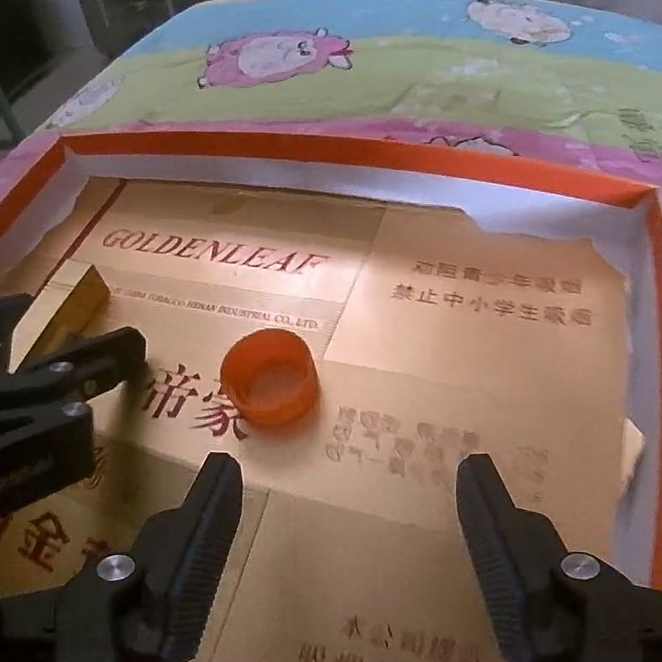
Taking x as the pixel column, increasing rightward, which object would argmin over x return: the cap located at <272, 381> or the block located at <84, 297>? The block
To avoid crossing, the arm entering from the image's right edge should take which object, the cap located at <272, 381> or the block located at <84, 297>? The cap
